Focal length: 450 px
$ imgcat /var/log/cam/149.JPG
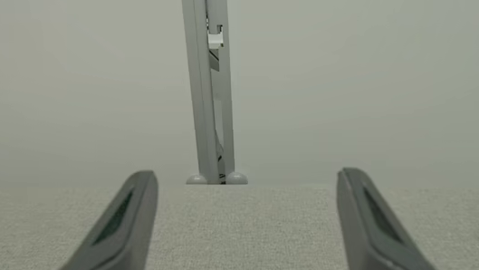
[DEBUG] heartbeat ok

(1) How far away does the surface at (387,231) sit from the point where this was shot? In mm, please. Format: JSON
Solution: {"result_mm": 85}
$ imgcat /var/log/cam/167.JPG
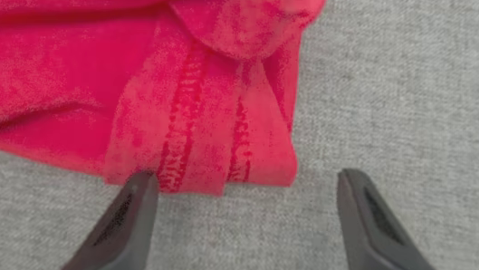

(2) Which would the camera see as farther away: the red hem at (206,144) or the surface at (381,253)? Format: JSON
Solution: {"result": "red hem at (206,144)"}
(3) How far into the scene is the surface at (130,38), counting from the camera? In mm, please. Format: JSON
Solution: {"result_mm": 120}
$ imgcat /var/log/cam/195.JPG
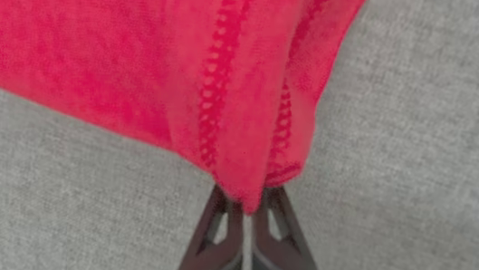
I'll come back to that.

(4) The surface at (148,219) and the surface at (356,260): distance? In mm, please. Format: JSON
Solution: {"result_mm": 63}
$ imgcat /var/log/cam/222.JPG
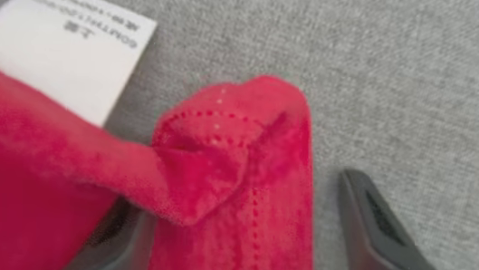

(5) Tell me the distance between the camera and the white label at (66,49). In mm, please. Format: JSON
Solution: {"result_mm": 92}
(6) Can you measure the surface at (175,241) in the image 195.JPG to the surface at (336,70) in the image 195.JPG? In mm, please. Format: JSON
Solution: {"result_mm": 70}
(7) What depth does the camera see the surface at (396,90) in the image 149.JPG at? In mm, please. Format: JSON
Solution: {"result_mm": 745}
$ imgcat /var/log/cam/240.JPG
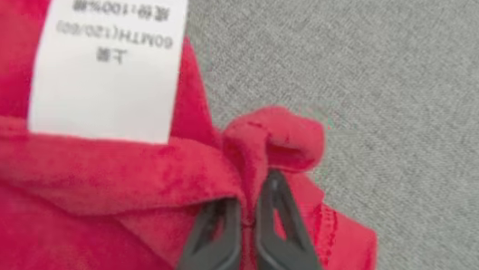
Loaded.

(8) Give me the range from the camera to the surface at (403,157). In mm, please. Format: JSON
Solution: {"result_mm": 155}
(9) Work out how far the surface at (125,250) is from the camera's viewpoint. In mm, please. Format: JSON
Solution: {"result_mm": 108}
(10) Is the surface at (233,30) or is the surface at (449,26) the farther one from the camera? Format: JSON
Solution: {"result": "surface at (449,26)"}
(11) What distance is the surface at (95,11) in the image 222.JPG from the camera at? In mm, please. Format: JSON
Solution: {"result_mm": 99}
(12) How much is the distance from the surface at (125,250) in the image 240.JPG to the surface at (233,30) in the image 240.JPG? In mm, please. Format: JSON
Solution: {"result_mm": 83}
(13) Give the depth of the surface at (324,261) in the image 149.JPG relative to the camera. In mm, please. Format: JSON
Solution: {"result_mm": 353}
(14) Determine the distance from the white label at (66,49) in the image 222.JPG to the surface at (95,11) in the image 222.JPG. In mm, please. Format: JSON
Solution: {"result_mm": 13}
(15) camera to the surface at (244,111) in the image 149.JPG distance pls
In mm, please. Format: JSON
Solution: {"result_mm": 781}
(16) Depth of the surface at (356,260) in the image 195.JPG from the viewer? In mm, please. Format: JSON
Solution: {"result_mm": 127}
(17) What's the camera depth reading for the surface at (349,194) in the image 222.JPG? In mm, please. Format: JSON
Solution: {"result_mm": 92}
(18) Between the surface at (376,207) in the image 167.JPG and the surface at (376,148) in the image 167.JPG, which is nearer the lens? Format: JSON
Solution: {"result": "surface at (376,207) in the image 167.JPG"}
